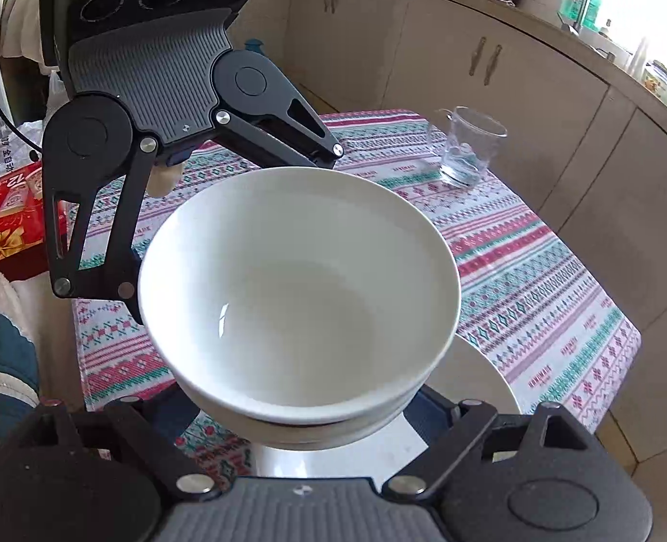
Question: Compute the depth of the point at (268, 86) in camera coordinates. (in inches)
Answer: approximately 6.4 inches

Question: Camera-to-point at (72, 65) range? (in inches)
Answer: approximately 3.9 inches

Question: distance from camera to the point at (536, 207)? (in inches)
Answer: approximately 36.1 inches

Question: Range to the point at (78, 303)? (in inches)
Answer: approximately 9.8 inches

